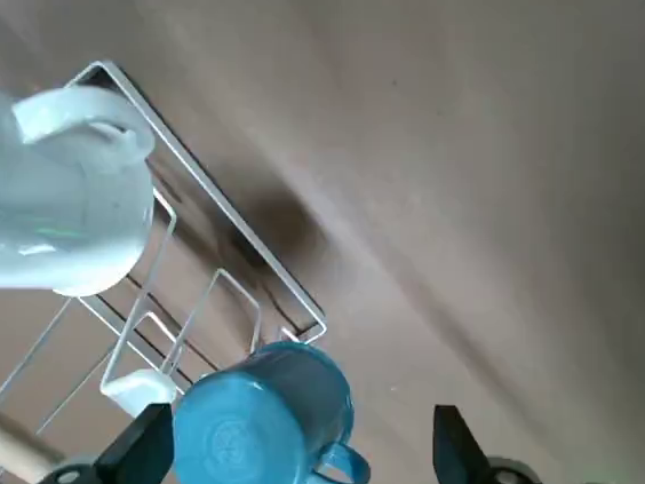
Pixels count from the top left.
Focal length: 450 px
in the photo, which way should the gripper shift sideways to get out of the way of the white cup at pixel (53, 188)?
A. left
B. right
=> B.
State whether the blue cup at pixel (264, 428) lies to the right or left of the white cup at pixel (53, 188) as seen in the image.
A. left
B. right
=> B.
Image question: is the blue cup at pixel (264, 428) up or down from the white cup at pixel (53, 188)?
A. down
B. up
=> A.
